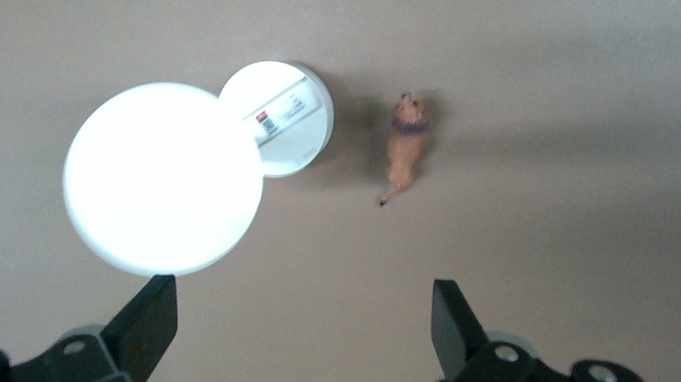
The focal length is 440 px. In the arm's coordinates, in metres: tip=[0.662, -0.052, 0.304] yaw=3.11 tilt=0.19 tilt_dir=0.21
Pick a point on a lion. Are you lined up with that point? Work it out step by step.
Lion: at (405, 147)
Spot straight below the gripper: (375, 158)
Offset right in the image ~ 0.033 m
Offset up in the image ~ 0.022 m
Image right, in the arm's axes = (cos(yaw), sin(yaw)) = (cos(3.11), sin(3.11)) = (-1.000, 0.032)
Image up, in the arm's axes = (-sin(yaw), cos(yaw)) = (-0.032, -1.000)
Move = offset right * image right + offset up * image up = 0.033 * (-1.000, 0.032) + 0.022 * (-0.032, -1.000) = (-0.034, -0.021) m
New position = tip + move = (0.662, -0.052) + (-0.034, -0.021) = (0.628, -0.073) m
Length of the move = sqrt((-0.034)**2 + (-0.021)**2) = 0.040 m
Lined up (within 0.02 m)? 0.040 >= 0.02, so no
